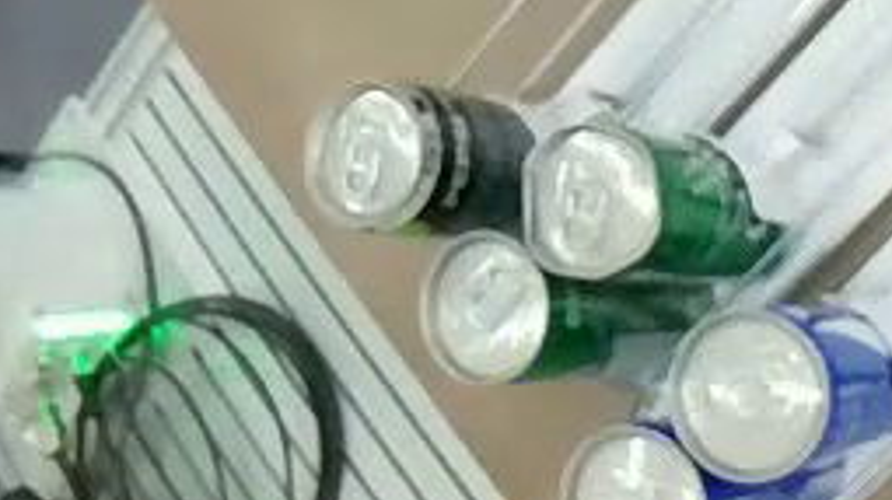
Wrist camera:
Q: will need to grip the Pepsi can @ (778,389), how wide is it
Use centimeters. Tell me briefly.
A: Measured across, the Pepsi can @ (778,389) comes to 4.7 centimetres.
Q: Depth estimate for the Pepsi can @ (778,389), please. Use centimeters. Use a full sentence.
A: Judging by eye, the Pepsi can @ (778,389) is 36.7 centimetres from the camera.
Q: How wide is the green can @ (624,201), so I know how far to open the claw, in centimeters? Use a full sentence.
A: The span of the green can @ (624,201) from edge to edge is 4.2 centimetres.
